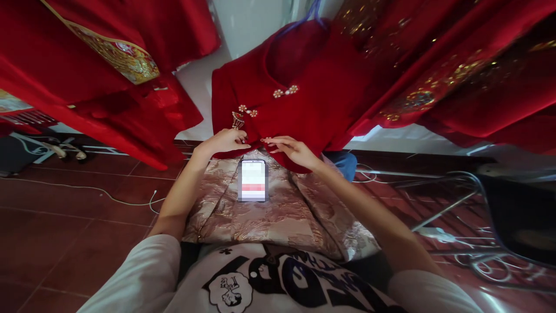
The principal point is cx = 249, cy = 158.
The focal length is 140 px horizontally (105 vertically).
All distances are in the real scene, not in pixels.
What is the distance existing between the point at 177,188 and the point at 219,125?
299 mm

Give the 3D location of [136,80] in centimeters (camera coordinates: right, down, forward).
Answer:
(-31.0, -28.5, 38.7)

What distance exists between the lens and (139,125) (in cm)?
60.2

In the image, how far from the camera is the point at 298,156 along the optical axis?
0.311 metres

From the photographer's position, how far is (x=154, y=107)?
62.6 centimetres

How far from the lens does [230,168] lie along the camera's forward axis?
445 mm

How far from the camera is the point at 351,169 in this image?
0.508m

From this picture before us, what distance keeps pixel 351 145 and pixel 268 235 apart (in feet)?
3.621

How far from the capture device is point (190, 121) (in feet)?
2.730

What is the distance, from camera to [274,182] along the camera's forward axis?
424 mm

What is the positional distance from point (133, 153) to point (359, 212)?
0.789 m

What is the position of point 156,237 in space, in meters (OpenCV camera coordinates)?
(-0.143, 0.157, 0.217)

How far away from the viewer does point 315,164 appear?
308 millimetres

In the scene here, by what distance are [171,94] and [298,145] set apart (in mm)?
673

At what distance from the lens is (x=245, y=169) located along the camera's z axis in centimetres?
75.8

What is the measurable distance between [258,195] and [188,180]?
196 millimetres

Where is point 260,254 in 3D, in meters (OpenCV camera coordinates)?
(0.016, 0.192, 0.218)

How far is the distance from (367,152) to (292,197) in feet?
3.868
